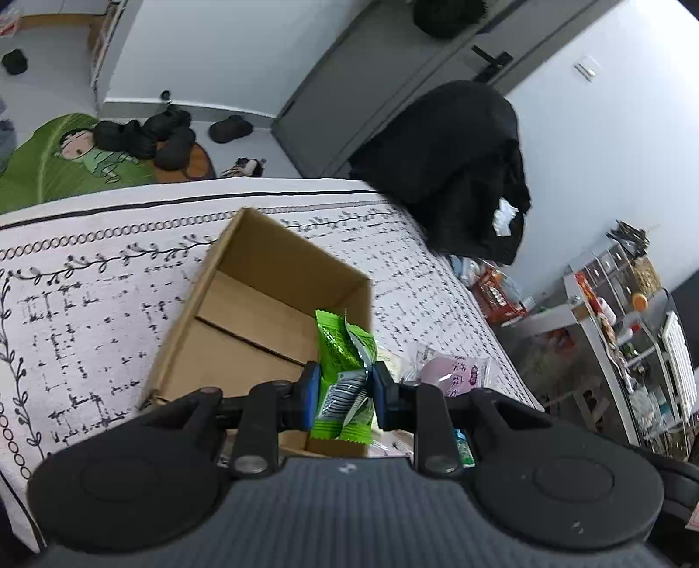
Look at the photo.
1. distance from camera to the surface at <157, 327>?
10.3 inches
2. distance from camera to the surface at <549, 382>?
33.8 inches
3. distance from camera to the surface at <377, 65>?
43.8 inches
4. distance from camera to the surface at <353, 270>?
12.7 inches
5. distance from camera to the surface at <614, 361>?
20.2 inches
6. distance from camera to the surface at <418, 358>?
18.1 inches
